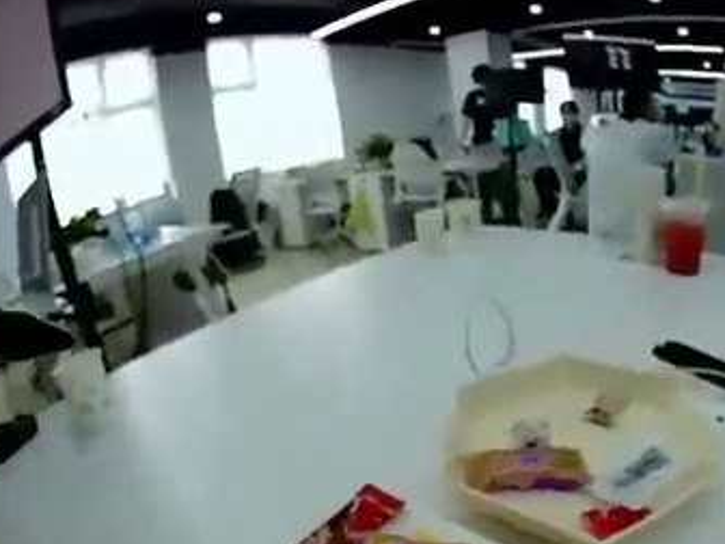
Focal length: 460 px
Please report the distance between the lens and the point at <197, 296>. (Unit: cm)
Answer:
It's roughly 255.0 centimetres from the lens.
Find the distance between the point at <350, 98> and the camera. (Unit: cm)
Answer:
The camera is 586.0 centimetres from the point at <350, 98>.
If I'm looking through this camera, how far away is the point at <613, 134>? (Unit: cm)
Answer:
71.5 centimetres.
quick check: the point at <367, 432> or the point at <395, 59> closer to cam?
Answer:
The point at <367, 432> is closer.
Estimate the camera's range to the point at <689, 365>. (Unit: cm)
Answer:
35.9 centimetres from the camera.
